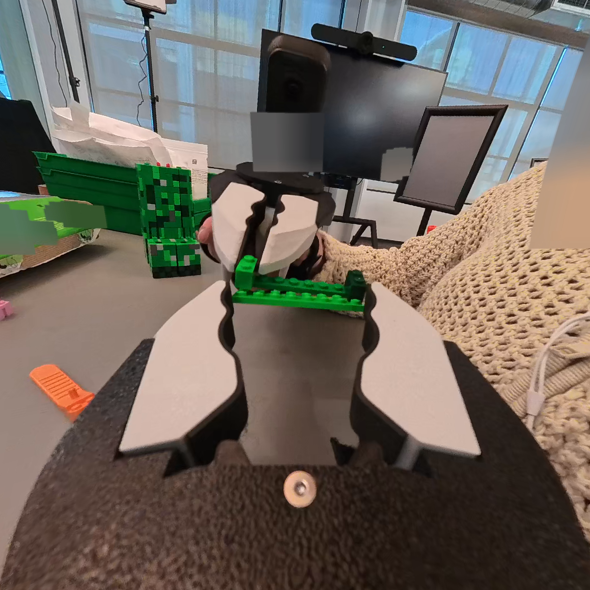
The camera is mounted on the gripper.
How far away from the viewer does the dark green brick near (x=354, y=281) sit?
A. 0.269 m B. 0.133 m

B

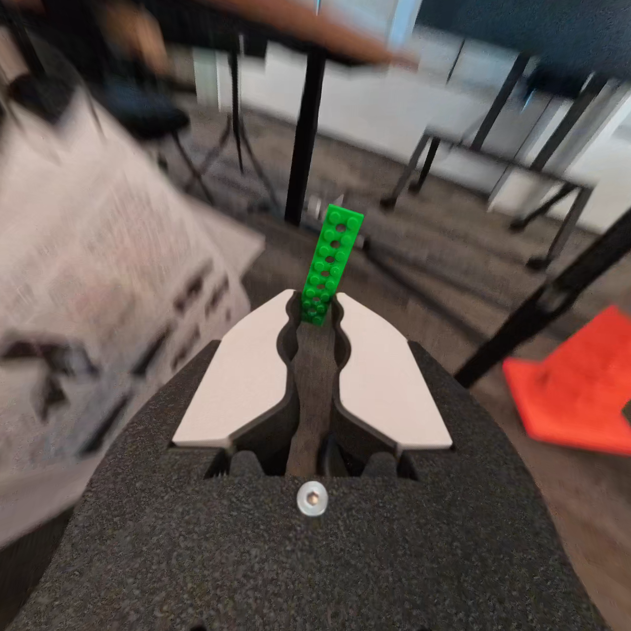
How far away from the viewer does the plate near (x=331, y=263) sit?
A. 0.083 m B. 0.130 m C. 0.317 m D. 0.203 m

B

